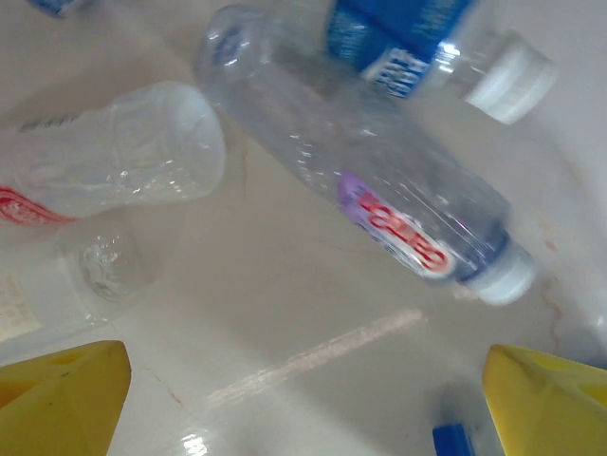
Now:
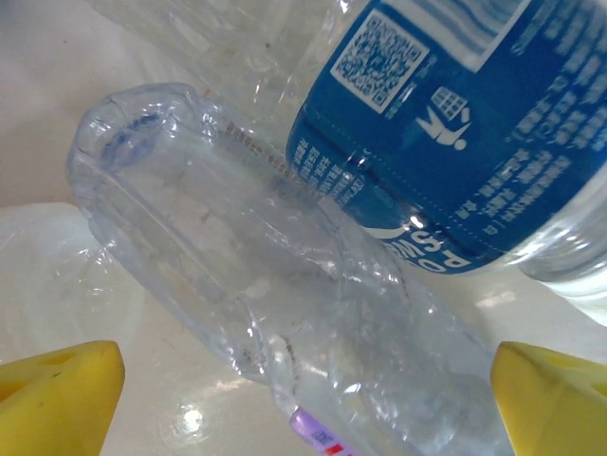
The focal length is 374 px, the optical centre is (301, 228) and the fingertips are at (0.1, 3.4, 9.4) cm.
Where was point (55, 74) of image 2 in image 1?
[162, 22]
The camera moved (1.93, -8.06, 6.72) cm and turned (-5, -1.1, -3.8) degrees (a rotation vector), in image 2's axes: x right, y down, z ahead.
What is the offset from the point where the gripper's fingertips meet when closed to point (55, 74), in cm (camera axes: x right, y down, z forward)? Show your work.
In image 1: (162, 22)
Lens distortion: small
With the camera's turn undone = (162, 22) rotated by (5, 1.1, 3.8) degrees = (178, -30)
Disparity in x = 178 - 55 = 123 px
Pixels from centre = 178 - 301 = -123 px
Depth = (focal length · move right - pixels from centre · move ahead) / disparity = (374 · 1.93 - (-123) · 6.72) / 123 = (721.82 - (-826.56)) / 123 = 1548.38 / 123 = 12.6 cm
Right of the camera = (x - centre x) · depth / focal length = (55 - 301) · 12.6 / 374 = -8.3 cm
Down from the camera = (y - centre y) · depth / focal length = (74 - 228) · 12.6 / 374 = -5.2 cm
Offset = (right, down, depth) - fingertips = (-8.3, -5.2, 12.6) - (0.1, 3.4, 9.4) = (-8.4, -8.6, 3.2) cm
Between the fingers? no
